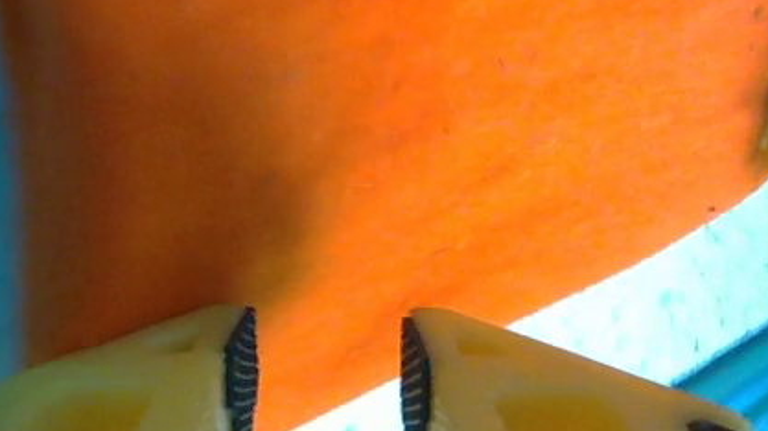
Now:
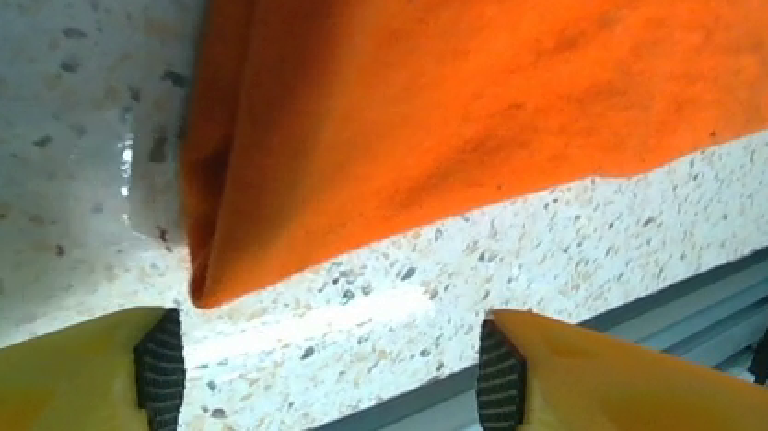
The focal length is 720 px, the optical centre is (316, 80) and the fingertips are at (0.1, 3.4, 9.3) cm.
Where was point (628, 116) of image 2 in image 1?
[595, 223]
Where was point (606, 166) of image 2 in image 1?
[578, 283]
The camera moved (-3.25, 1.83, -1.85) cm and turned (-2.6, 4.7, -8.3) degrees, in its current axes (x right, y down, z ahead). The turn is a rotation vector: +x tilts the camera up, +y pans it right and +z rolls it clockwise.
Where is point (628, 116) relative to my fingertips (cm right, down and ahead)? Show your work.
Same point in image 1: (595, 223)
Lens distortion: small
With the camera's turn undone = (595, 223) rotated by (2.6, -4.7, 8.3) degrees = (507, 219)
Parallax in x = 507 − 628 = -121 px
Pixels from centre = 507 − 316 = 191 px
Depth = (focal length × move right − pixels from centre × move ahead) ÷ parallax = (720 × (-3.25) − 191 × (-1.85)) ÷ (-121) = (-2340 − (-353.35)) ÷ (-121) = -1986.65 ÷ (-121) = 16.4 cm
Right of the camera = (x − centre x) × depth ÷ focal length = (628 − 316) × 16.4 ÷ 720 = 7.1 cm
Down from the camera = (y − centre y) × depth ÷ focal length = (116 − 80) × 16.4 ÷ 720 = 0.8 cm
Offset = (right, down, depth) − fingertips = (7.1, 0.8, 16.4) − (0.1, 3.4, 9.3) = (7.0, -2.6, 7.1) cm
Is that point where the fingertips would close? no
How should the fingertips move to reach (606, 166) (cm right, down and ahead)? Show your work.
Same point in image 1: (578, 283)
Lens distortion: small
With the camera's turn undone = (578, 283) rotated by (2.6, -4.7, 8.3) degrees = (482, 274)
Parallax in x = 482 − 606 = -124 px
Pixels from centre = 482 − 316 = 166 px
Depth = (focal length × move right − pixels from centre × move ahead) ÷ parallax = (720 × (-3.25) − 166 × (-1.85)) ÷ (-124) = (-2340 − (-307.1)) ÷ (-124) = -2032.9 ÷ (-124) = 16.4 cm
Right of the camera = (x − centre x) × depth ÷ focal length = (606 − 316) × 16.4 ÷ 720 = 6.6 cm
Down from the camera = (y − centre y) × depth ÷ focal length = (166 − 80) × 16.4 ÷ 720 = 2.0 cm
Offset = (right, down, depth) − fingertips = (6.6, 2.0, 16.4) − (0.1, 3.4, 9.3) = (6.5, -1.4, 7.1) cm
Is that point where the fingertips would close? no
